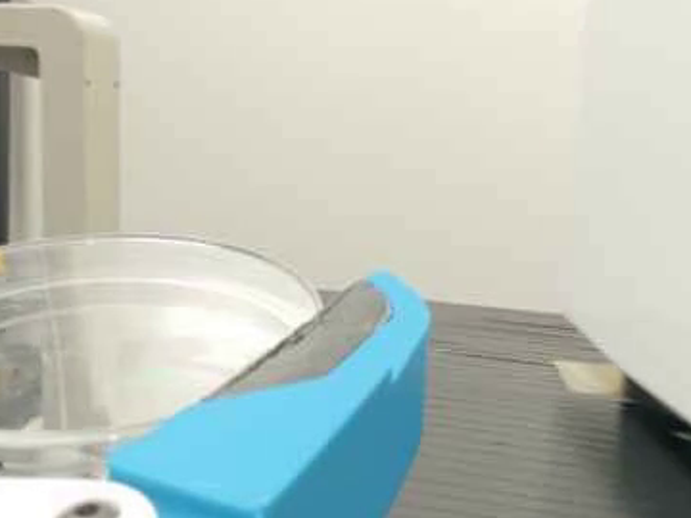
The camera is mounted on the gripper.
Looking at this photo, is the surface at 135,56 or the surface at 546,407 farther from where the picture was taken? surface at 135,56
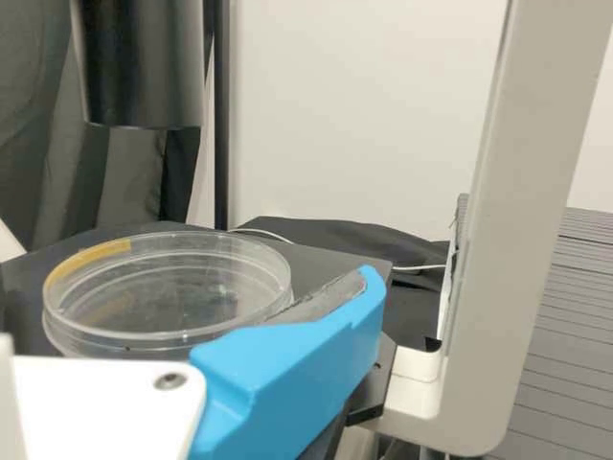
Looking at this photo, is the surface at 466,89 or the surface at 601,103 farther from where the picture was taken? surface at 466,89
